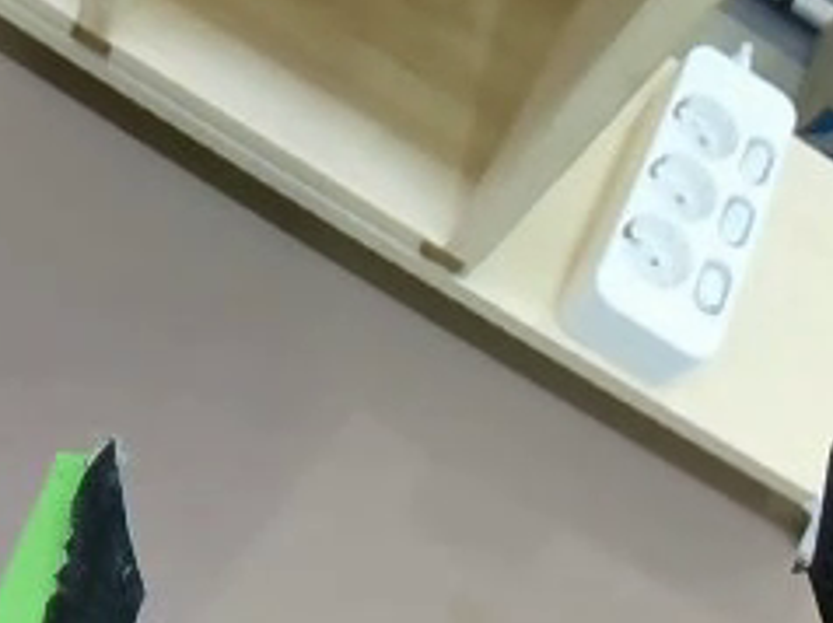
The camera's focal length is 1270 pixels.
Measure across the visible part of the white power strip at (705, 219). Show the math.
Real size ≈ 7.6 cm
Edges: (621, 179), (757, 244)
Size in pixels = √((757 - 621)² + (244 - 179)²) = 151 px
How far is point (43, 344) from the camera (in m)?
0.56
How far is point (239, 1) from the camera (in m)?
0.60
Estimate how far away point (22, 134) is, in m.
0.60
